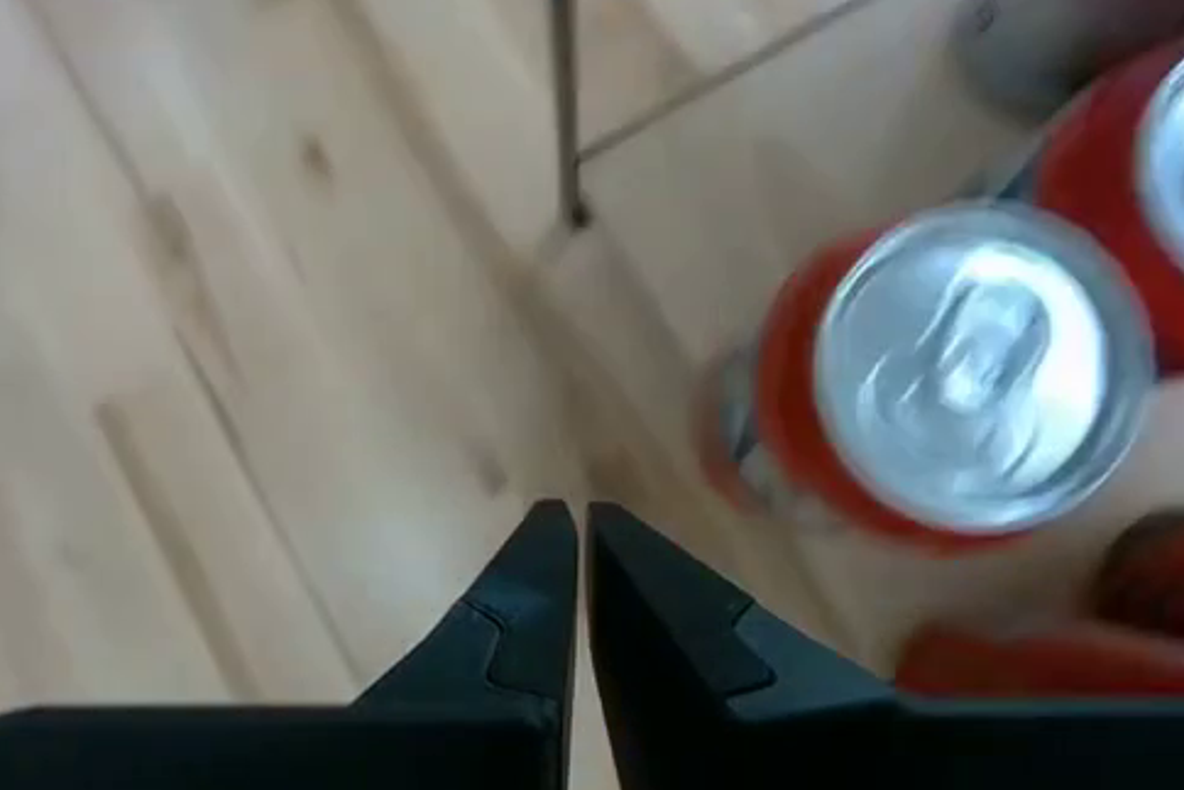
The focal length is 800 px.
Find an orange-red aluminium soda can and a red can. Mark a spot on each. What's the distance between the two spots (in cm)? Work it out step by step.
Orange-red aluminium soda can: at (928, 399), depth ~ 13.4 cm
Red can: at (1172, 157), depth ~ 13.6 cm
Offset in the image plane ~ 6.1 cm
Depth offset = 13.6 - 13.4 = 0.2 cm
Total distance = sqrt(offset in the image plane**2 + depth offset**2) = sqrt(6.1**2 + 0.2**2) = 6.1 cm
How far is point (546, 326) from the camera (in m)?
0.31
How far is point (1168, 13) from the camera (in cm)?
19.9
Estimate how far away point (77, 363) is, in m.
0.32
